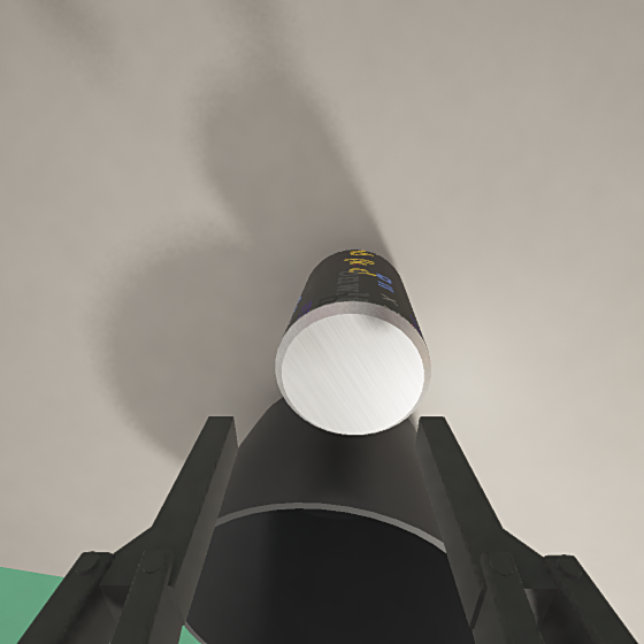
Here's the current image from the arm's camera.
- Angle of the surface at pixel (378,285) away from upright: 0 degrees
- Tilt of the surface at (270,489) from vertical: 2 degrees
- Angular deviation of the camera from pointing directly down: 25 degrees
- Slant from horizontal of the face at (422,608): 83 degrees
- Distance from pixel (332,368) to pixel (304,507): 7.4 cm
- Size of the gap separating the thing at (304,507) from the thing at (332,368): 2.6 cm
